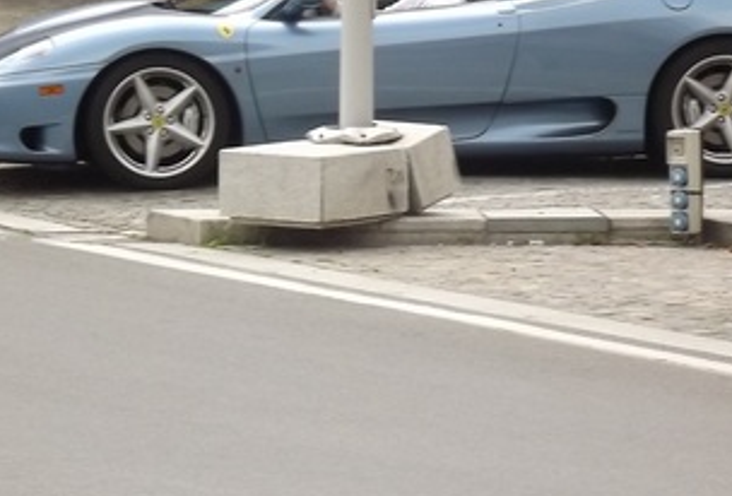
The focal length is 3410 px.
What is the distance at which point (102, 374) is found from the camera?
11.1 meters

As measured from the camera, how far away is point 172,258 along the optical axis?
14135 millimetres

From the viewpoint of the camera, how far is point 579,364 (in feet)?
37.6

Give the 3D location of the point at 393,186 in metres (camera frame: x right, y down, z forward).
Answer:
(0.12, -0.26, 14.56)

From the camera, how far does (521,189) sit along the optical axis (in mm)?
16189

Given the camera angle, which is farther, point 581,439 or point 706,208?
point 706,208

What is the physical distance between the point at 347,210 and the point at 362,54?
29.9 inches

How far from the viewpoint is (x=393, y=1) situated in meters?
17.1

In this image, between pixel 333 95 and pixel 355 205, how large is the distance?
1.91 m

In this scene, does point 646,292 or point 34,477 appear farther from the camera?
point 646,292

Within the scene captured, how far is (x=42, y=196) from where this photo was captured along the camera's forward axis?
1639 cm

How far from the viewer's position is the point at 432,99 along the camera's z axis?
16.2 metres

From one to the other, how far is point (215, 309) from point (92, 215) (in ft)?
10.3

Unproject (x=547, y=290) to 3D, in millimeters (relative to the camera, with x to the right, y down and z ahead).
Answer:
(703, 163, 13239)

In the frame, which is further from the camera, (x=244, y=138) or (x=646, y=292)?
(x=244, y=138)

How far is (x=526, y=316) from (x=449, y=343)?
743 millimetres

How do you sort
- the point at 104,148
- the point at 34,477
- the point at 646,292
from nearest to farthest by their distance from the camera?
the point at 34,477, the point at 646,292, the point at 104,148

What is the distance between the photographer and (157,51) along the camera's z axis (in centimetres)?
1609

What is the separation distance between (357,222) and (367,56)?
77 cm

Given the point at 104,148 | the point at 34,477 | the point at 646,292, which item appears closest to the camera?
the point at 34,477

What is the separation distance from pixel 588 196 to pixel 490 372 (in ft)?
15.7

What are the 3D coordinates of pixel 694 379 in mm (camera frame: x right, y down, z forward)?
(1074, 428, 11199)

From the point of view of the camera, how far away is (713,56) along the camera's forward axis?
1636 cm
